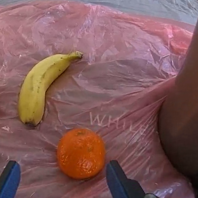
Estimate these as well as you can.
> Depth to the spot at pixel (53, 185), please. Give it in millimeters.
147 mm
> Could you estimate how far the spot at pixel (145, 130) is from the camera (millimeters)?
201 mm
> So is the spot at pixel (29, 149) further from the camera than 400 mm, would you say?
no
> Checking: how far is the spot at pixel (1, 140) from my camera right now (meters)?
0.17 m
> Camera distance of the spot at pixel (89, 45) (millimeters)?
274 mm
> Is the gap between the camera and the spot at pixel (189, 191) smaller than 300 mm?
yes
